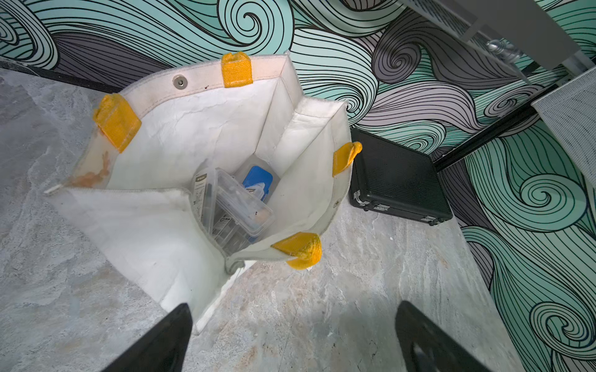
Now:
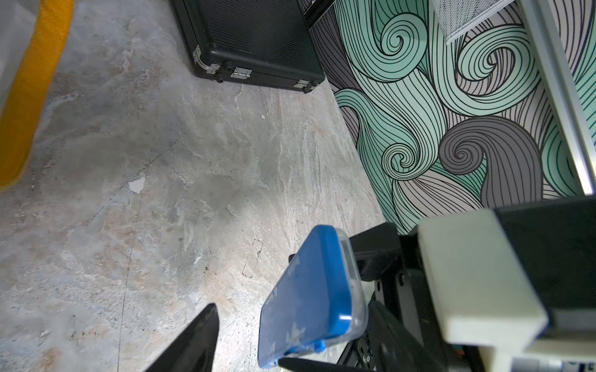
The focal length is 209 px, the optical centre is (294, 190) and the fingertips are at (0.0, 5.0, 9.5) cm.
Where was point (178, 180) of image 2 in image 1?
[329, 269]
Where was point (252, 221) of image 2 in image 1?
[372, 322]
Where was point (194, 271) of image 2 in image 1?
[326, 342]
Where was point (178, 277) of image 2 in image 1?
[316, 341]
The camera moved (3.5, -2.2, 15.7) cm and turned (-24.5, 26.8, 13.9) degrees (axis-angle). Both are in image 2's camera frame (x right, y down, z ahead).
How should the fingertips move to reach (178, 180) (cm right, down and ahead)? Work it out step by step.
Match in image 1: (329, 269)
Lens distortion: small
With the camera's turn undone = (329, 269) rotated by (24.5, -26.8, -13.9) degrees = (236, 178)
Disparity in x = 236 - 178 = 58 px
Pixels from centre = 236 - 294 = -58 px
Depth = (focal length * move right - pixels from centre * move ahead) / disparity = (209 * 3.5 - (-58) * 15.7) / 58 = (731.5 - (-910.6)) / 58 = 1642.1 / 58 = 28.3 cm
Right of the camera = (x - centre x) * depth / focal length = (178 - 294) * 28.3 / 209 = -15.7 cm
Down from the camera = (y - centre y) * depth / focal length = (180 - 190) * 28.3 / 209 = -1.4 cm
Offset = (right, down, depth) - fingertips = (-15.7, -1.4, 28.3) - (0.0, 5.0, 9.5) = (-15.7, -6.4, 18.8) cm
Between the fingers? no
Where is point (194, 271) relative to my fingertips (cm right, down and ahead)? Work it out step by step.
Match in image 1: (326, 342)
Lens distortion: small
With the camera's turn undone = (326, 342) rotated by (24.5, -26.8, -13.9) degrees = (249, 234)
Disparity in x = 249 - 194 = 55 px
Pixels from centre = 249 - 294 = -45 px
Depth = (focal length * move right - pixels from centre * move ahead) / disparity = (209 * 3.5 - (-45) * 15.7) / 55 = (731.5 - (-706.5)) / 55 = 1438 / 55 = 26.1 cm
Right of the camera ~ -12.5 cm
Down from the camera ~ 9.5 cm
Offset = (right, down, depth) - fingertips = (-12.5, 9.5, 26.1) - (0.0, 5.0, 9.5) = (-12.5, 4.5, 16.6) cm
Between the fingers? no
